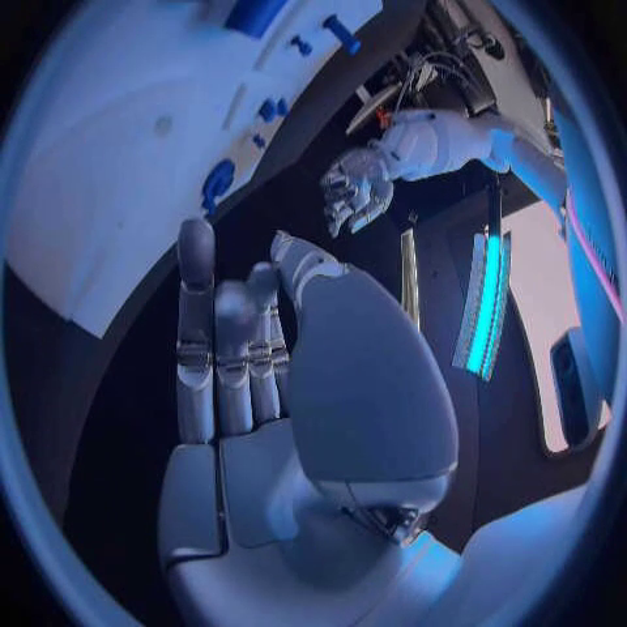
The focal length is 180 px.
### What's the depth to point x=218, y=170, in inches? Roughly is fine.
roughly 8in

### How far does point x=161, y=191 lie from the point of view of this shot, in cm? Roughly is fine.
roughly 13cm

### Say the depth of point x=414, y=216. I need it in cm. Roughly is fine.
roughly 275cm

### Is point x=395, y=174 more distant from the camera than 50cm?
no

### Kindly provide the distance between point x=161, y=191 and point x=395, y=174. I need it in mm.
roughly 378mm

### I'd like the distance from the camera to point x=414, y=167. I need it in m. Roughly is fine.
roughly 0.27m

